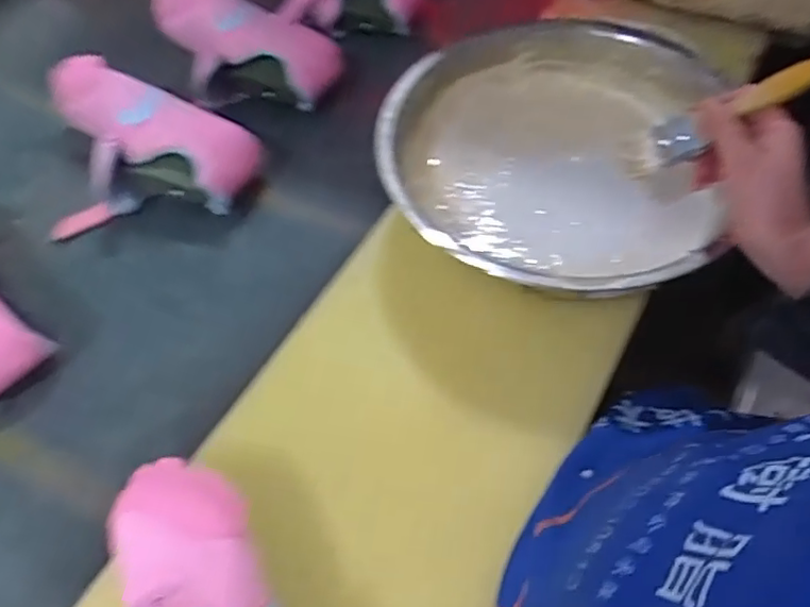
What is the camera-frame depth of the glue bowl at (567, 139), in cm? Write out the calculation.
Edge pixels: (383, 186), (715, 189)
Actual size across the line of sight ≈ 31.7 cm
Size in the image = √((715 − 383)² + (189 − 186)²) = 332 px
Focal length ≈ 650 px
Depth = focal length × actual size / size in the image = 650 × 31.7 / 332 = 62.1 cm
